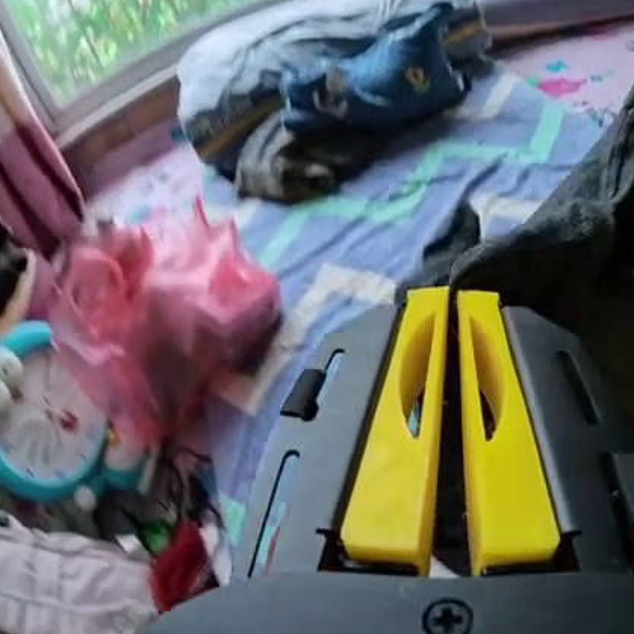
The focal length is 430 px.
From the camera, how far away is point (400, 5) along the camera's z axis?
0.970m

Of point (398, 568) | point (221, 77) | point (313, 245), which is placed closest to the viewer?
point (398, 568)

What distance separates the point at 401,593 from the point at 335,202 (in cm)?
83.9

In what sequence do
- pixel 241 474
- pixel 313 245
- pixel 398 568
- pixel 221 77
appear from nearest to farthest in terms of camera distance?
1. pixel 398 568
2. pixel 241 474
3. pixel 313 245
4. pixel 221 77

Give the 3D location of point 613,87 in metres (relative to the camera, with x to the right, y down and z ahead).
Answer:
(0.731, -0.618, 0.822)

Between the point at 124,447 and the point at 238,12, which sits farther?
the point at 238,12

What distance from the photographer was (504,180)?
69.6 centimetres

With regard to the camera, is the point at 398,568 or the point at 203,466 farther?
the point at 203,466

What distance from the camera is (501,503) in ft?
0.208

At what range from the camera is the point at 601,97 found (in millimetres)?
811

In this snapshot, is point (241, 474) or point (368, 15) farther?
point (368, 15)

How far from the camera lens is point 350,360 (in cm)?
9.7

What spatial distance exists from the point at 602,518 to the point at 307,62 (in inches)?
45.49

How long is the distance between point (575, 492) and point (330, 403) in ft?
0.166

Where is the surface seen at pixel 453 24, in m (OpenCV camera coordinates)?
(0.308, -0.783, 0.940)

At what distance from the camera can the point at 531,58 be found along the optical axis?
3.413ft

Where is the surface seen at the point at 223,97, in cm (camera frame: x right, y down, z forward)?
(-27.8, -55.7, 105.6)

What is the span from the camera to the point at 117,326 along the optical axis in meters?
0.616

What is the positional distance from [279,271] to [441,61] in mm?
610

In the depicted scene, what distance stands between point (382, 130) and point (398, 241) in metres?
0.348

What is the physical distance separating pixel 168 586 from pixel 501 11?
158.9 centimetres

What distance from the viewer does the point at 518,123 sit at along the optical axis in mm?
789

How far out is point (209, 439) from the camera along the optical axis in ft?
2.104
